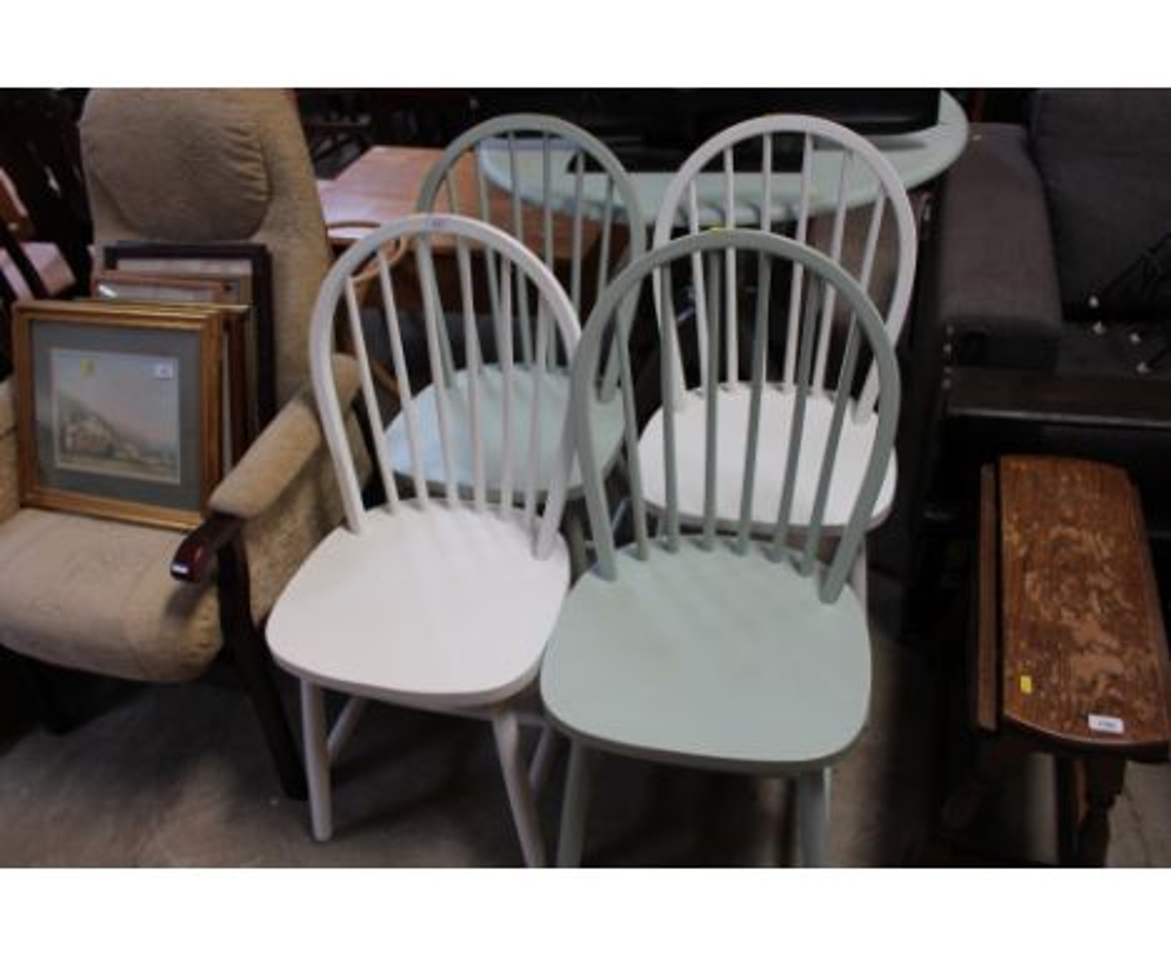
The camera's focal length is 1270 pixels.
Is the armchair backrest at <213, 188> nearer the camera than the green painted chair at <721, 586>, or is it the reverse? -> The green painted chair
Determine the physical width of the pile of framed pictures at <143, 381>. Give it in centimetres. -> Approximately 41.3 centimetres
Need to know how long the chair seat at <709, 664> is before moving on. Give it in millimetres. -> Approximately 420 millimetres
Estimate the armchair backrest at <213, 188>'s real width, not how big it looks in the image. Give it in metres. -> Approximately 0.479 metres
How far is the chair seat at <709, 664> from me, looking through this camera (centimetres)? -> Approximately 166.5 centimetres
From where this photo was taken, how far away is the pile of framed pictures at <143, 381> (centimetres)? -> Approximately 204.3 centimetres
